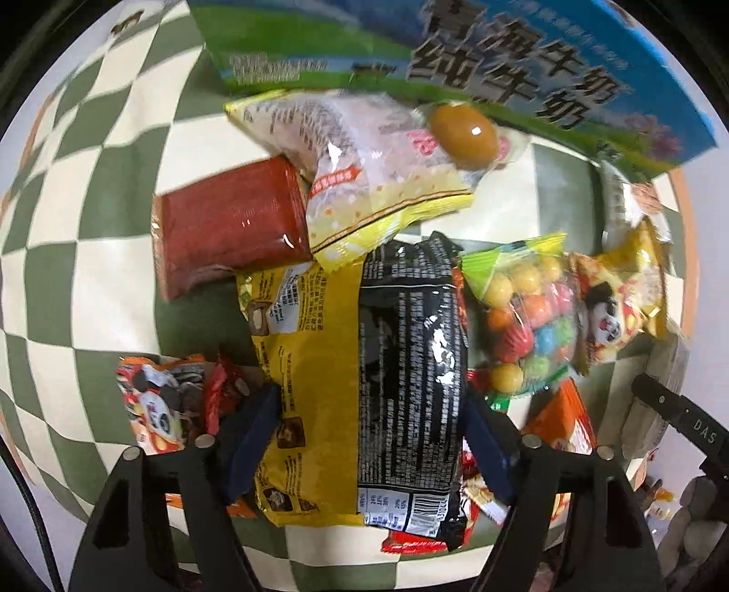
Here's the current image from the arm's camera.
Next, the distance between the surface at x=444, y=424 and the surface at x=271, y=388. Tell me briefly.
roughly 6.8 centimetres
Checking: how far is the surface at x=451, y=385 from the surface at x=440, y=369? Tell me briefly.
I'd say 0.7 centimetres.
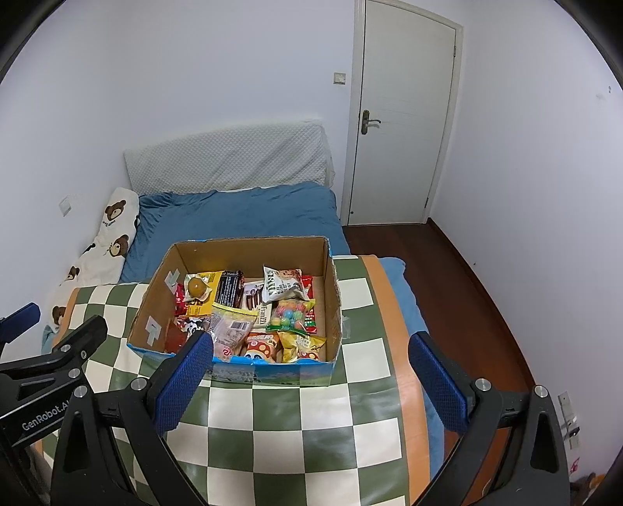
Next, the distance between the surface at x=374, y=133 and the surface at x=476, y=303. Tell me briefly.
roughly 145.6 centimetres
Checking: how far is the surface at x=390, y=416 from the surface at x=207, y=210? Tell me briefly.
I'd say 142.6 centimetres.
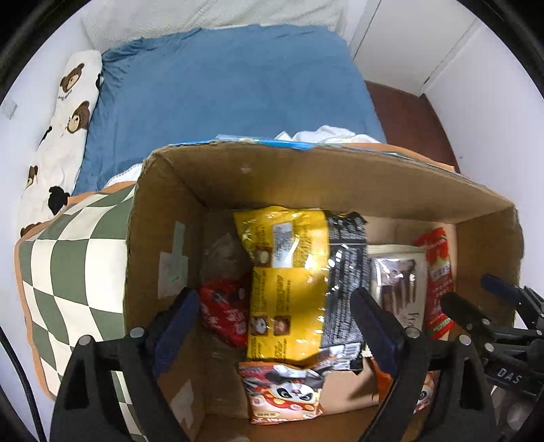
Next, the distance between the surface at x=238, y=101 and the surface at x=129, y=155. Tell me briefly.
roughly 41.5 centimetres
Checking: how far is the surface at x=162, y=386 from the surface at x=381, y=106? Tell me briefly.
I'd say 176.9 centimetres.
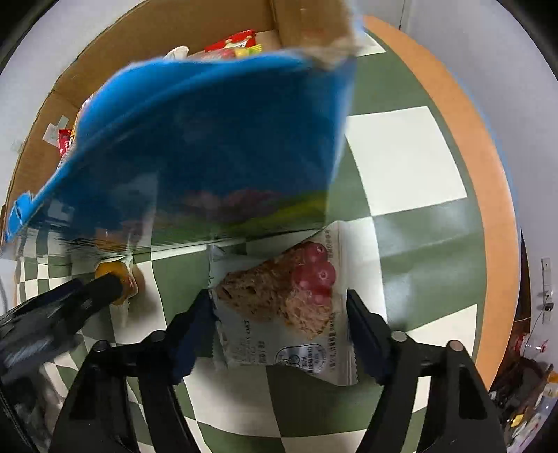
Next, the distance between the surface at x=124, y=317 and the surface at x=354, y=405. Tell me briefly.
roughly 19.1 centimetres
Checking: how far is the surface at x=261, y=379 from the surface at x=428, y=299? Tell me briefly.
I'd say 11.2 centimetres.
